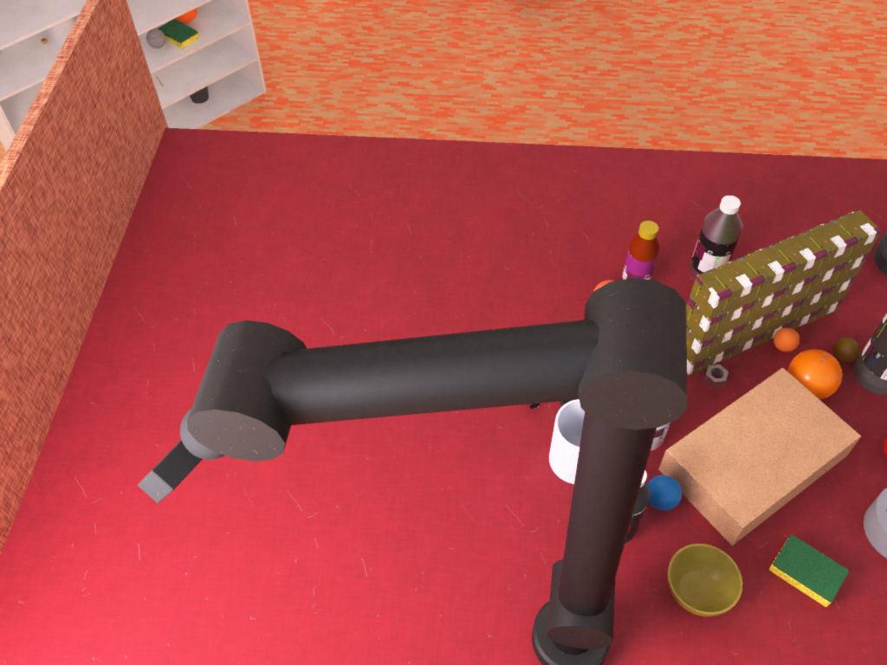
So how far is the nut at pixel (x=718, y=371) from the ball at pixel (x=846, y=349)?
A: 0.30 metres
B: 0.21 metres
B
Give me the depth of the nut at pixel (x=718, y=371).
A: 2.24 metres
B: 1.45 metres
B
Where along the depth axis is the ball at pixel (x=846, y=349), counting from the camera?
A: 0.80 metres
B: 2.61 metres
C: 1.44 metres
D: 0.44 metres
C
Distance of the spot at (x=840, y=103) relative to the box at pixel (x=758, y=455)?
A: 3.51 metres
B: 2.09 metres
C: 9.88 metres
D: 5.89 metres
B
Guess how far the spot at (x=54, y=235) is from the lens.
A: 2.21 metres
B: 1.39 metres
B
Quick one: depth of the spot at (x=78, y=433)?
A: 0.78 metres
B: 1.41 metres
B
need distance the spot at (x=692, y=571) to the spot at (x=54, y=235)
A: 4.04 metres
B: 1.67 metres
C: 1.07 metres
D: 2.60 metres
C
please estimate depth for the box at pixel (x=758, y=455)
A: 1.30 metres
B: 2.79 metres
A
